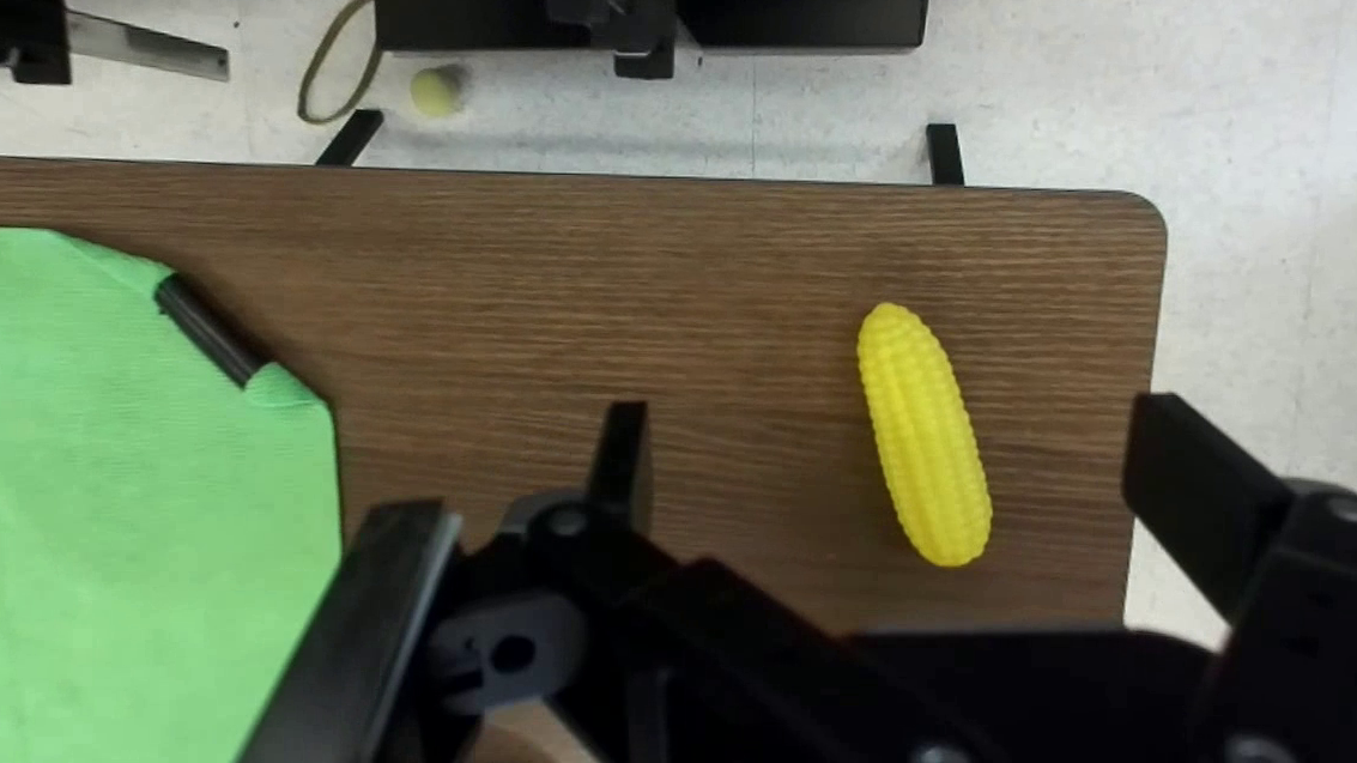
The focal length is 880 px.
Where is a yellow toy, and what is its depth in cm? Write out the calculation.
Position in the image: (927, 443)
Endpoints: (888, 303), (958, 566)
Span in pixels = √((958 - 888)² + (566 - 303)²) = 272 px
Real span ≈ 9.6 cm
Distance = focal length × real span / span in pixels = 880 × 9.6 / 272 = 31.1 cm
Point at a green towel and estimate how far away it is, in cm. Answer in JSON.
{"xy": [155, 471], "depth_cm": 34.4}
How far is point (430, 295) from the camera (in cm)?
33.2
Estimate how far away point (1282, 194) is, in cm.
95.4
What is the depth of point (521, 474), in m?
0.339
